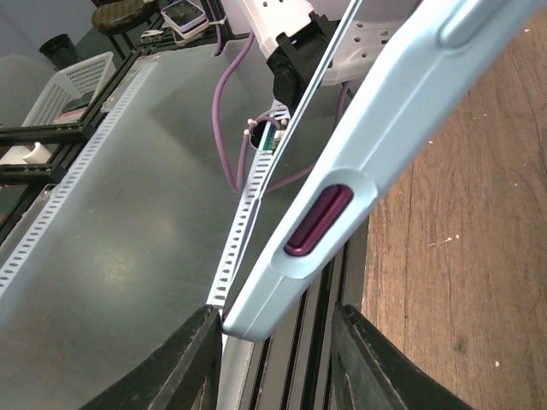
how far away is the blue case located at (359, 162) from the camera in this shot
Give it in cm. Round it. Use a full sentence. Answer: From where the picture was taken, the blue case located at (359, 162) is about 5cm away.
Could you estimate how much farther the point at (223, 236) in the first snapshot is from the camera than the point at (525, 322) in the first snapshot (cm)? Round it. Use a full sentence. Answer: The range offset of the point at (223, 236) in the first snapshot beyond the point at (525, 322) in the first snapshot is 14cm.
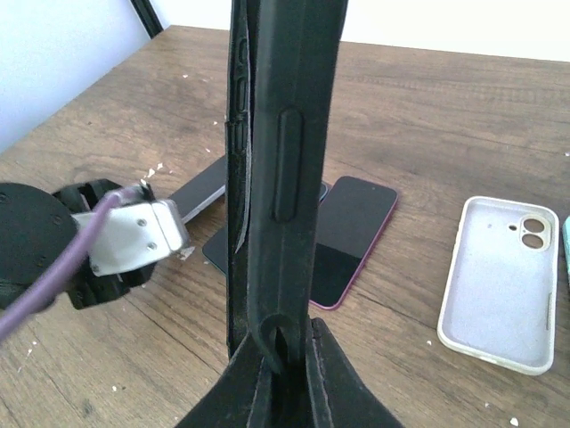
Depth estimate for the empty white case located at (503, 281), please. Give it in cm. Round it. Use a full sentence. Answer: In this image, the depth of the empty white case located at (503, 281) is roughly 29cm.
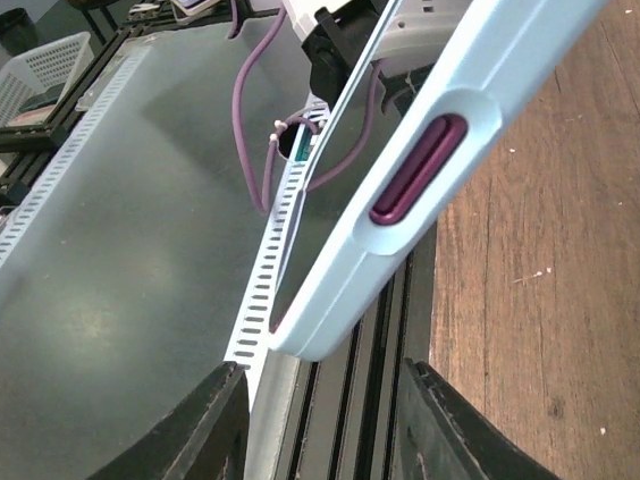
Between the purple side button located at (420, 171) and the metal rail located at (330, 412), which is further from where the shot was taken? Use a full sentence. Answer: Looking at the metal rail located at (330, 412) and the purple side button located at (420, 171), the one further back is the metal rail.
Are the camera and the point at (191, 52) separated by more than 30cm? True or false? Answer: true
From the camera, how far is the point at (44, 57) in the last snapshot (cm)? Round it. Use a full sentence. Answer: From the lens, the point at (44, 57) in the last snapshot is about 116cm away.
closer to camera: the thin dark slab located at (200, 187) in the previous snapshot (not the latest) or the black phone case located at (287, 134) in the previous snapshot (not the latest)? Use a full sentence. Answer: Measured from the camera, the closer of the thin dark slab located at (200, 187) in the previous snapshot (not the latest) and the black phone case located at (287, 134) in the previous snapshot (not the latest) is the black phone case.
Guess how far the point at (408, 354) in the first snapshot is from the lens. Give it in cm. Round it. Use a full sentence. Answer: The camera is separated from the point at (408, 354) in the first snapshot by 30cm.
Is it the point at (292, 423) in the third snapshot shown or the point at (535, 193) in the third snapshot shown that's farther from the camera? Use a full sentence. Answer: Of the point at (292, 423) in the third snapshot shown and the point at (535, 193) in the third snapshot shown, the more remote from the camera is the point at (535, 193) in the third snapshot shown.
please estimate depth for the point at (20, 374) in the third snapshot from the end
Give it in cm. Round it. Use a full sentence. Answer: The camera depth at the point at (20, 374) in the third snapshot from the end is 40cm.
